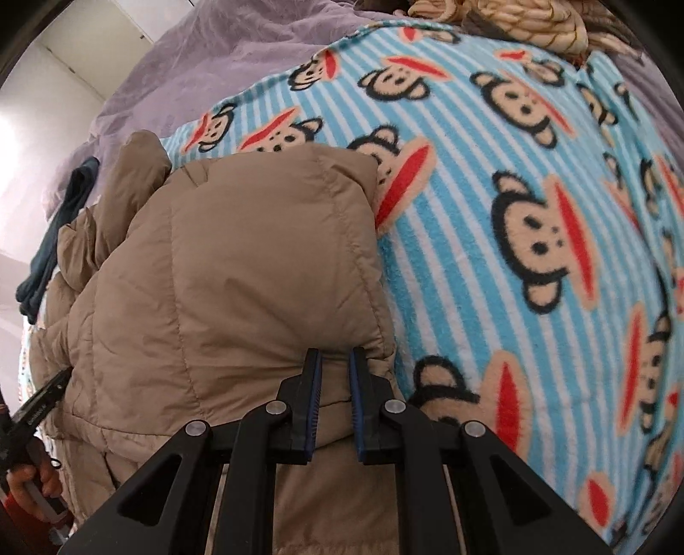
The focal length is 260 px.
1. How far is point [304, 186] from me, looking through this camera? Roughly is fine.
~13cm
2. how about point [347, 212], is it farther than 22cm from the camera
No
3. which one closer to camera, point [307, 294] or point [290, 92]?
Point [307, 294]
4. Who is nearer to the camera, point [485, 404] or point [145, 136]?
Point [485, 404]
